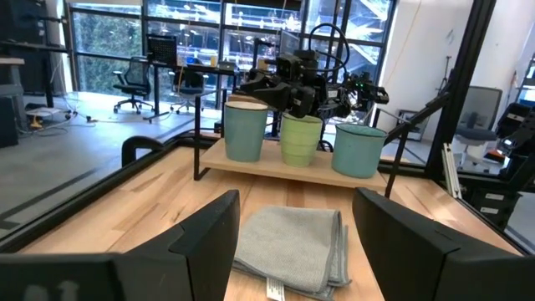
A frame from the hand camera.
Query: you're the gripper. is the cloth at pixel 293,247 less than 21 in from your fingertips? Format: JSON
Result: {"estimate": true}
